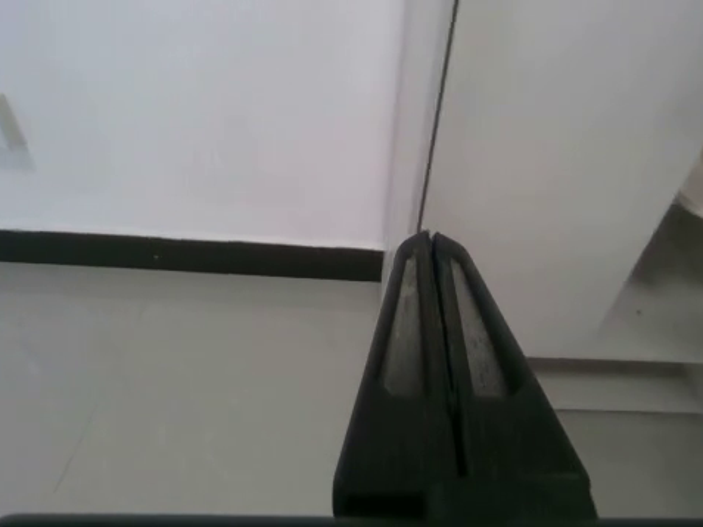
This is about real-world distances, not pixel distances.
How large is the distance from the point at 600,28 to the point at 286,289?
0.595 meters

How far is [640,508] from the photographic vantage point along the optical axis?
0.586 m

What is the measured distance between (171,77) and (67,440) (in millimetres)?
486

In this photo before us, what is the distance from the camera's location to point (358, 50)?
61.1cm

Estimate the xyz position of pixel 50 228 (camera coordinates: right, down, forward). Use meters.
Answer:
(-0.474, -0.054, 0.795)

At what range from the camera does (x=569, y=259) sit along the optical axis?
18.95 inches

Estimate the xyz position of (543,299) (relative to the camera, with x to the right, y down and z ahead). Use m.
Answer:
(0.216, 0.041, 0.522)

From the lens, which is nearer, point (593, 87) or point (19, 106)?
point (593, 87)

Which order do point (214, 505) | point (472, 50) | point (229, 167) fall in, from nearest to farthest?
1. point (472, 50)
2. point (214, 505)
3. point (229, 167)

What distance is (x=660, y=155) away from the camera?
15.78 inches

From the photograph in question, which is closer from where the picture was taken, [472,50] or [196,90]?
[472,50]

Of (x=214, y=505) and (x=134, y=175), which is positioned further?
(x=134, y=175)

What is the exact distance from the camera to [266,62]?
0.627 meters

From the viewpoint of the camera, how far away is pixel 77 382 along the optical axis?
0.689m

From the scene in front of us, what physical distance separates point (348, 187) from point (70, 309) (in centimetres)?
47.0

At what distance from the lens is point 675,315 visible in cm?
63.3

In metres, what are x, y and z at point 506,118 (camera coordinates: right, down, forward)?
(0.127, -0.119, 0.383)

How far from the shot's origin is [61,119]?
68.6 centimetres

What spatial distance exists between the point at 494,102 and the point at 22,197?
72.3 centimetres

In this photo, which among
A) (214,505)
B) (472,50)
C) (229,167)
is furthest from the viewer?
(229,167)

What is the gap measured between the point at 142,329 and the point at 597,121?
2.209 feet

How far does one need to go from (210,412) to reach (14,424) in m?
0.243

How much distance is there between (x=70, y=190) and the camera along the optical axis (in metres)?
0.753
